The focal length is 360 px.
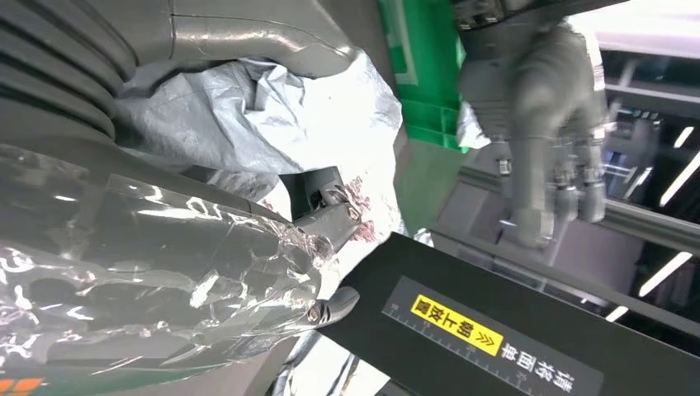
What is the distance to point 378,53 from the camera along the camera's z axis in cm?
41.1
